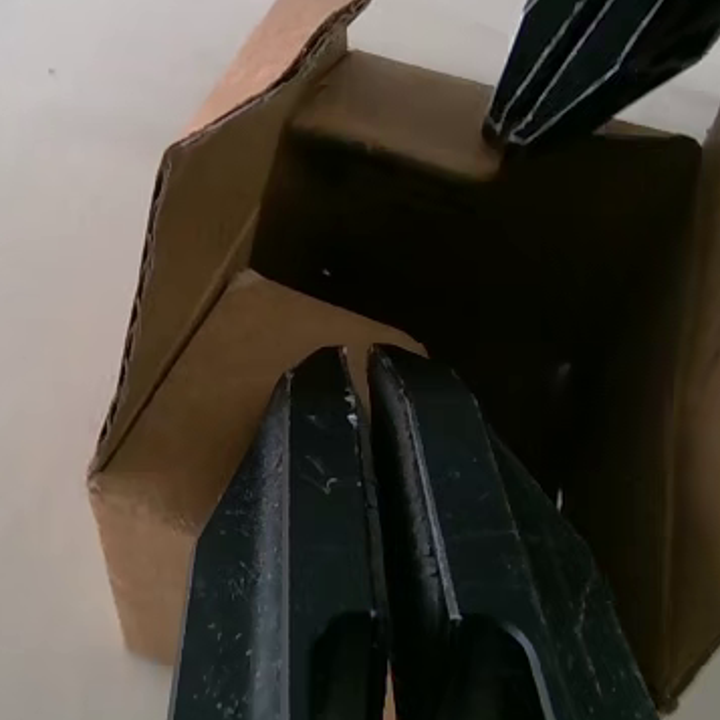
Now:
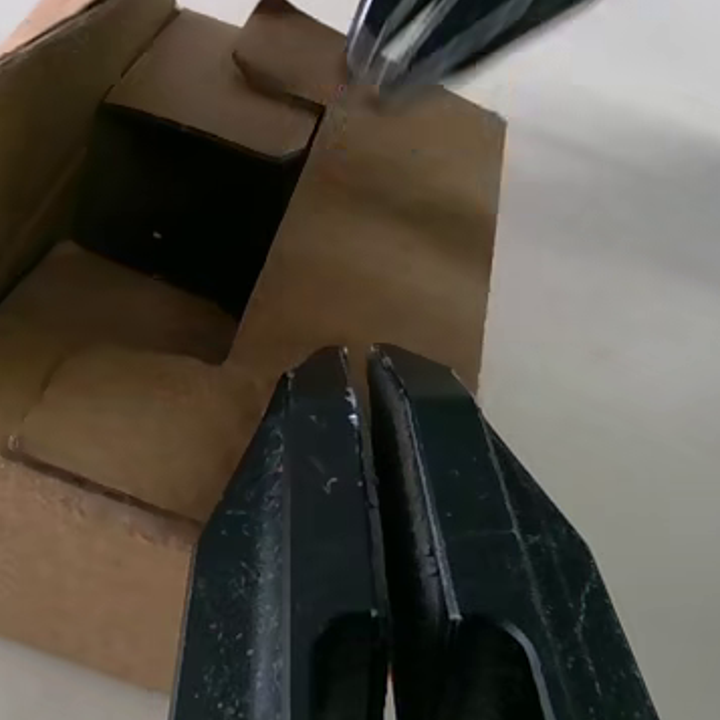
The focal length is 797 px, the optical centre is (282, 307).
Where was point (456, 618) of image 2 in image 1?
on the gripper
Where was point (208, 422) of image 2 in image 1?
hidden
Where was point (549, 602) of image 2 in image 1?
on the gripper
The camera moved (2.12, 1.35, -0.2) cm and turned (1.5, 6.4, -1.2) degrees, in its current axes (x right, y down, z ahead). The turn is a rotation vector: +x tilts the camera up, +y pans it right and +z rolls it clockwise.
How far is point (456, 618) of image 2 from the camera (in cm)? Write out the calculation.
Match in image 1: it moves with the camera, so can't triangulate
Depth ≈ 5.6 cm
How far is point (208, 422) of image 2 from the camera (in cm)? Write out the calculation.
Match in image 1: hidden, so can't triangulate
Depth ≈ 9.7 cm
